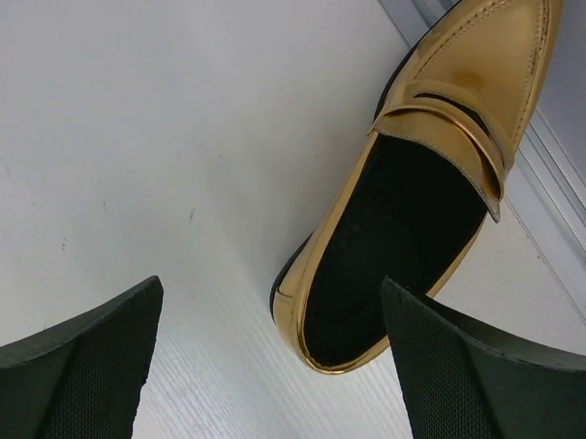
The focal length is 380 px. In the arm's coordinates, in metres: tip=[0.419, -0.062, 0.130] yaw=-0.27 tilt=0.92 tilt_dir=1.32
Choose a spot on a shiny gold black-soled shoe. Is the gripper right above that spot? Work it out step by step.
Shiny gold black-soled shoe: at (404, 219)
Spot straight below the gripper: (275, 272)
Error right in the image ≈ 0.087 m
Error up in the image ≈ 0.035 m
Image right, in the arm's axes = (cos(yaw), sin(yaw)) = (cos(-0.27), sin(-0.27)) = (0.964, -0.267)
Image up, in the arm's axes = (-sin(yaw), cos(yaw)) = (0.267, 0.964)
Move = error right × image right + error up × image up = 0.087 × (0.964, -0.267) + 0.035 × (0.267, 0.964) = (0.093, 0.011) m
New position = tip + move = (0.419, -0.062) + (0.093, 0.011) = (0.512, -0.051) m
Distance to move = √(0.093² + 0.011²) = 0.094 m
Lined up (within 0.02 m)? 0.094 ≥ 0.02, so no
